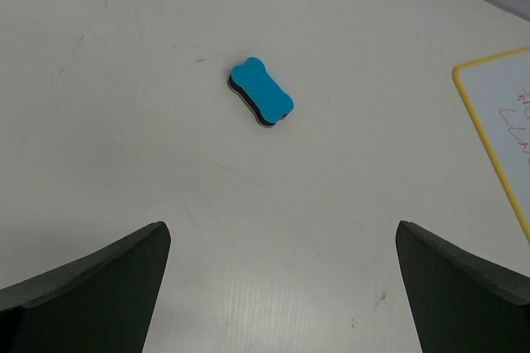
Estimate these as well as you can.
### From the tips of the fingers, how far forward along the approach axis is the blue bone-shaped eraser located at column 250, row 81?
~26 centimeters

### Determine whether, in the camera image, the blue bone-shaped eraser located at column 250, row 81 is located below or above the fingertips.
above

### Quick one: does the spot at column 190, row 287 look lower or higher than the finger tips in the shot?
lower

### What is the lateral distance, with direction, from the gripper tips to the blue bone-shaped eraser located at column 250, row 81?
left 3 centimeters

